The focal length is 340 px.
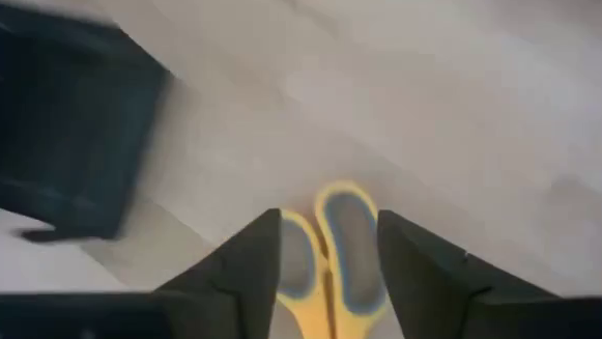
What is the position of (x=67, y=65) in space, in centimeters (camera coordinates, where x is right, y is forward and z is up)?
(-14.2, 20.4, 6.3)

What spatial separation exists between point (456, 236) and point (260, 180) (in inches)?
4.14

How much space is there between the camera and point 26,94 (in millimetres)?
205

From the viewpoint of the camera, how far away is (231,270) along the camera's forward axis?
0.066 meters

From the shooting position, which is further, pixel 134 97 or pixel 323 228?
pixel 134 97

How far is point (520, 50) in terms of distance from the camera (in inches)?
7.00

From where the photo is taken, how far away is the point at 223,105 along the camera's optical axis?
7.58 inches

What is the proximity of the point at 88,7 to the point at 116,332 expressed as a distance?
0.788 feet

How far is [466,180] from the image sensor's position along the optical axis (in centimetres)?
17.3

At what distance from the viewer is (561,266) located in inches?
6.34

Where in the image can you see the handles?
[334,262]

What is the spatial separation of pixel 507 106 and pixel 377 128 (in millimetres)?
68

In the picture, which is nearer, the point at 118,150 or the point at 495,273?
the point at 495,273

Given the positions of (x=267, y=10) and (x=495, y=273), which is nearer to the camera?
(x=495, y=273)

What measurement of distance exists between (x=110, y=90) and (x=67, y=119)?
0.102 feet

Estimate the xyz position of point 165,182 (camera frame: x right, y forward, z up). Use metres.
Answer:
(-0.077, 0.191, -0.008)

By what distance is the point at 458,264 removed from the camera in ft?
0.225

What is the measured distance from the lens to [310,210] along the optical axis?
0.590 ft
